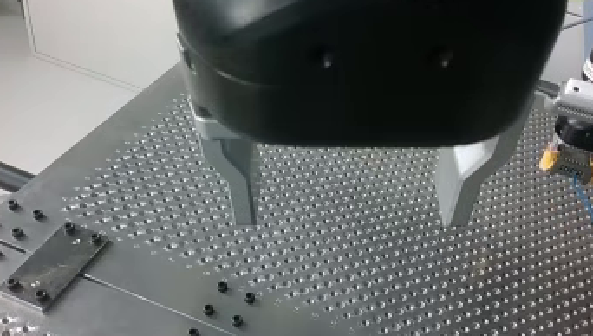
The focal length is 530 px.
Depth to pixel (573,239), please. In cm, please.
around 68.4 cm
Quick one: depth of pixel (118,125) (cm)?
around 70.7 cm
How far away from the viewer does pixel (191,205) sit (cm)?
around 61.7 cm
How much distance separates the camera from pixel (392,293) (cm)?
around 56.3 cm
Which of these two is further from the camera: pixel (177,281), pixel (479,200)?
pixel (479,200)
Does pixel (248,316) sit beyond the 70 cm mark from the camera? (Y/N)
N
